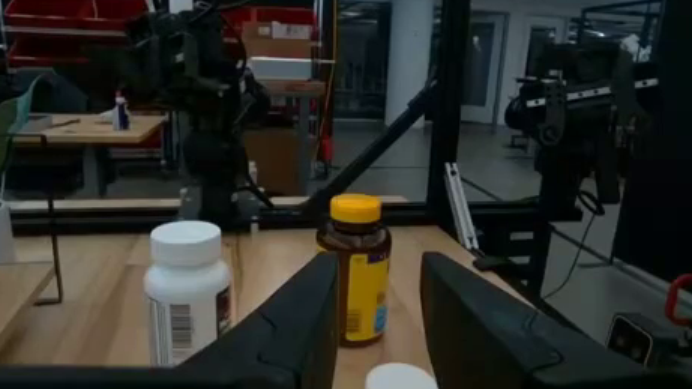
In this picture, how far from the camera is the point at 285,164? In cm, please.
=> About 300.5 cm.
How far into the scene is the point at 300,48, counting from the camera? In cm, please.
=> About 314.2 cm.
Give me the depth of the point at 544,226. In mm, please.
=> About 842 mm.
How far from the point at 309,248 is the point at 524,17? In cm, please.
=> About 477.3 cm.
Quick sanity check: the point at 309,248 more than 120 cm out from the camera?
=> No.
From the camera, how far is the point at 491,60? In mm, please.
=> About 4727 mm.
